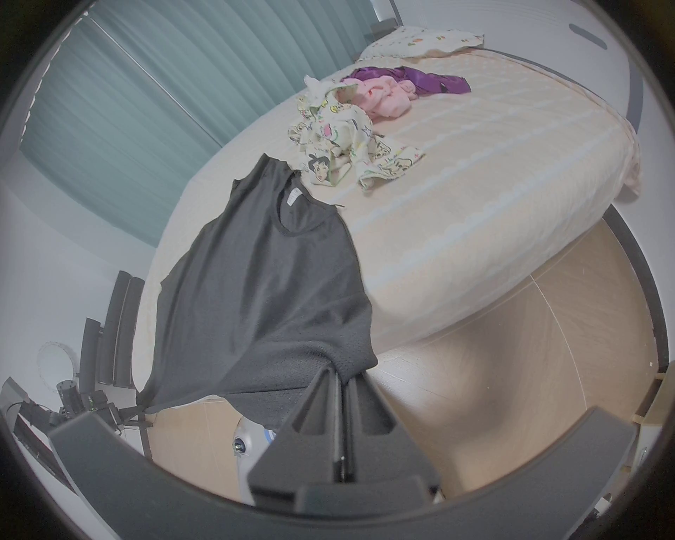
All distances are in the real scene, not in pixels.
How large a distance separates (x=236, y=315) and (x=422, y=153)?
0.365 metres

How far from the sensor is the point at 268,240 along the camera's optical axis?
28.6 centimetres

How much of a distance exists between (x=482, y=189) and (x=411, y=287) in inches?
6.06

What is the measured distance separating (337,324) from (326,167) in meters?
0.238

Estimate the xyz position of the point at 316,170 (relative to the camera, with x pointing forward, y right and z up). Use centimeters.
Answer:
(27.5, -3.4, 16.3)

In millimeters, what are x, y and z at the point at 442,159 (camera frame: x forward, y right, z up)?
(217, 153, 160)

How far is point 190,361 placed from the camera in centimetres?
25.9

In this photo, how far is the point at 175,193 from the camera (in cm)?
142.1

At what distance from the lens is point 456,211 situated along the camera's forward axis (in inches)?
7.14

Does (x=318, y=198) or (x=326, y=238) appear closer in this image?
(x=326, y=238)

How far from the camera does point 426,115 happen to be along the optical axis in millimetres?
276

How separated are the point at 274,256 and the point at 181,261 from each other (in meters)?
0.395

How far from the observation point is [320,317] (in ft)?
0.585

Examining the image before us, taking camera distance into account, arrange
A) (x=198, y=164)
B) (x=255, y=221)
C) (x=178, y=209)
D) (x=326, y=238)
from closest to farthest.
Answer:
(x=326, y=238) → (x=255, y=221) → (x=178, y=209) → (x=198, y=164)

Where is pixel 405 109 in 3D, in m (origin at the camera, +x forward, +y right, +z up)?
(0.308, 0.153, 0.356)

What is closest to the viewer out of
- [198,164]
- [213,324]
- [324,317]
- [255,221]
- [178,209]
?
[324,317]

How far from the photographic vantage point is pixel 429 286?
0.596ft

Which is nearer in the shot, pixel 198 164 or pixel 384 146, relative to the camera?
pixel 384 146

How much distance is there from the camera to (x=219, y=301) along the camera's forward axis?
0.275 meters

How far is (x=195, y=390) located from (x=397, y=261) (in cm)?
40.8

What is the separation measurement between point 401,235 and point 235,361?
265 mm

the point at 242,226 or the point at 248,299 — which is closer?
the point at 248,299

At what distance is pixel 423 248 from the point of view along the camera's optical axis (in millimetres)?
184
